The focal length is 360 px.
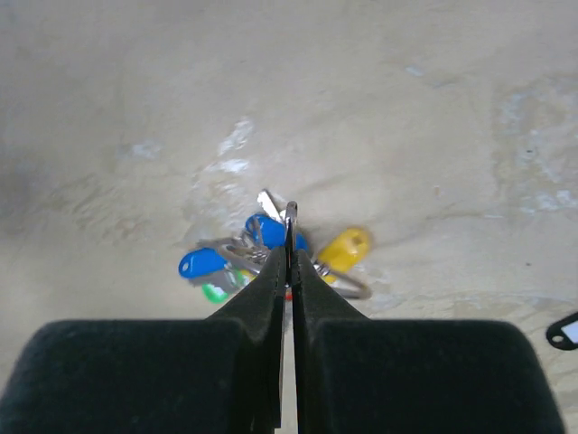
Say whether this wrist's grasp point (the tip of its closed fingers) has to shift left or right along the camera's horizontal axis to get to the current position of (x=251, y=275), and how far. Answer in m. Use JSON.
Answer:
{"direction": "left", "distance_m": 0.031}

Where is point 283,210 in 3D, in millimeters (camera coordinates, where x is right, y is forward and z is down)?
(-8, 251, -8)

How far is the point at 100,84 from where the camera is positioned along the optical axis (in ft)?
0.84

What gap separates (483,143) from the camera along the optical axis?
0.20 meters

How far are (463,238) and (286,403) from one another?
8.14 inches

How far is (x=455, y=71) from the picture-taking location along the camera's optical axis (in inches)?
7.74

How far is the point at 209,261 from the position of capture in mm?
267

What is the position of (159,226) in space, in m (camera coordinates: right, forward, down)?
(-0.109, 0.283, 0.004)

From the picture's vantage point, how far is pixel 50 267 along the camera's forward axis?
13.05 inches

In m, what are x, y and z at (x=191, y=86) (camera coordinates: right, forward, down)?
(-0.070, 0.239, -0.091)

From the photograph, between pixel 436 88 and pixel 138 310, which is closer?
pixel 436 88

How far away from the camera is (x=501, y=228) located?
0.714 feet

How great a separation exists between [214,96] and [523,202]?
20.6 centimetres

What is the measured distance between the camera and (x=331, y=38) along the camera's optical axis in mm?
207

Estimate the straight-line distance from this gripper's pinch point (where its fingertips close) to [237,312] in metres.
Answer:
0.07

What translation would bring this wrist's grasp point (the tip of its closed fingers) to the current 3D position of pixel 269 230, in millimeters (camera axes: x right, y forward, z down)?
(-17, 98, -10)

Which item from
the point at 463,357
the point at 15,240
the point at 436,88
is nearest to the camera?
the point at 463,357

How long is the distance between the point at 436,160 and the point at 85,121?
25.6 centimetres

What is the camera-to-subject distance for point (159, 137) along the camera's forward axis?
257mm

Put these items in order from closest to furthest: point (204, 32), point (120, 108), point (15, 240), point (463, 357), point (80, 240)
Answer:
point (463, 357) → point (204, 32) → point (120, 108) → point (80, 240) → point (15, 240)

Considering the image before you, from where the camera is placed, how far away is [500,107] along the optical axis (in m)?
0.20

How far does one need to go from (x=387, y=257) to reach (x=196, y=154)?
153 millimetres

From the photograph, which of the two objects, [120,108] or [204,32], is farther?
[120,108]

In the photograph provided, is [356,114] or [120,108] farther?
[120,108]

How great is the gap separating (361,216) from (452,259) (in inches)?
2.58

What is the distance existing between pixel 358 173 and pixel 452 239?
2.91 inches

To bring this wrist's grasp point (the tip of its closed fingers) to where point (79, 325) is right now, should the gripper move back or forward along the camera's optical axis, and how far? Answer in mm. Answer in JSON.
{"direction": "back", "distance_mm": 115}
